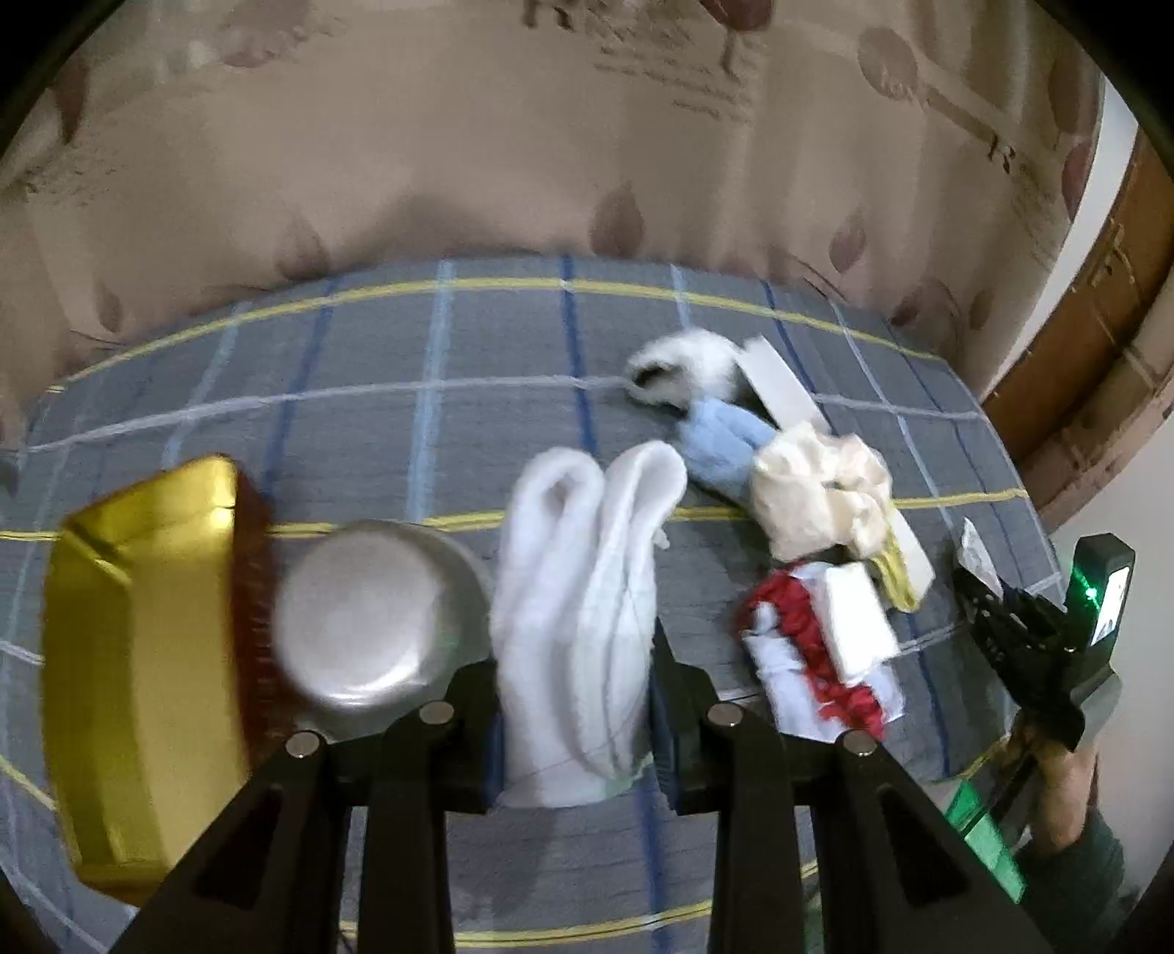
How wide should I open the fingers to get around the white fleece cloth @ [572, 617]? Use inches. 1.5in
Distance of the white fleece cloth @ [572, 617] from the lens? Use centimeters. 9.5cm
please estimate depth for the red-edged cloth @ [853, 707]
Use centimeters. 18.2cm
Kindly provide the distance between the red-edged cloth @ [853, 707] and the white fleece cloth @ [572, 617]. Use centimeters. 18.4cm
